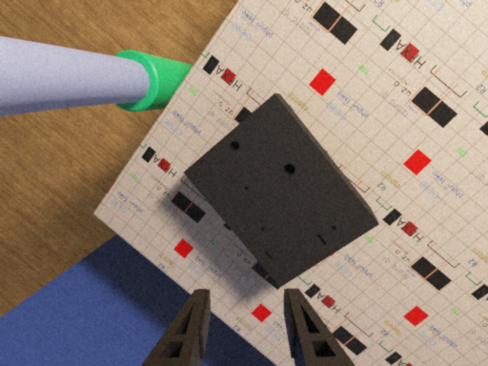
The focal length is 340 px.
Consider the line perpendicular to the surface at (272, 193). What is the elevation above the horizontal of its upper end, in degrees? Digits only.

90

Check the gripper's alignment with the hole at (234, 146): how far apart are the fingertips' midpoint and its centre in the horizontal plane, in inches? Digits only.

3

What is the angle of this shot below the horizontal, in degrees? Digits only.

72

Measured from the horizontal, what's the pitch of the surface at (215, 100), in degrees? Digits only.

0

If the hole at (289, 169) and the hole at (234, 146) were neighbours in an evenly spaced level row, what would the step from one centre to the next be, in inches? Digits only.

3

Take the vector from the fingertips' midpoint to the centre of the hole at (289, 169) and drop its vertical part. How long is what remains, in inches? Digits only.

1

